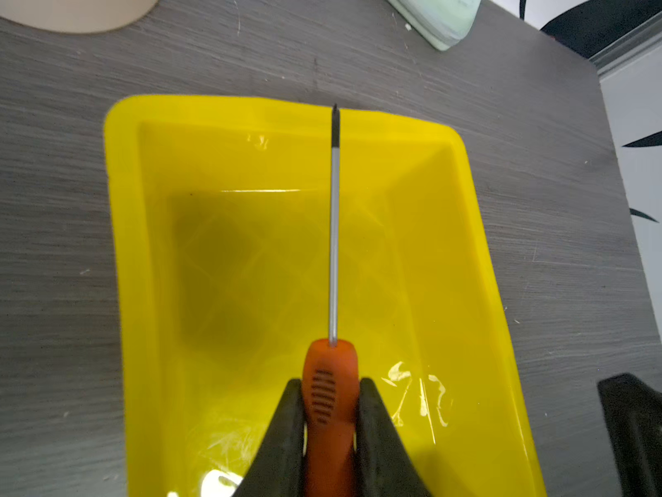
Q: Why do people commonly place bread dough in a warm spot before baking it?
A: Warmth helps the yeast become active so that the dough rises.
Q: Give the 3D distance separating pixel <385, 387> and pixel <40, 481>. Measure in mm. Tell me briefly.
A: Measured in 3D, the distance from pixel <385, 387> to pixel <40, 481> is 185 mm.
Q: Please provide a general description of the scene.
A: A dark gripper holds a screwdriver with an orange handle and a metal shaft above a yellow plastic bin. The bin rests on a grey-brown surface with a streaky grain. A pale green object and part of a beige object are visible near the top edge.
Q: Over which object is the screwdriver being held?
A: The screwdriver is being held over a yellow plastic bin.
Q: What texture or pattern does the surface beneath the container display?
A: A streaky, wood-like grain
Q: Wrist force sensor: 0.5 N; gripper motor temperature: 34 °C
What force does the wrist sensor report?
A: 0.5 N
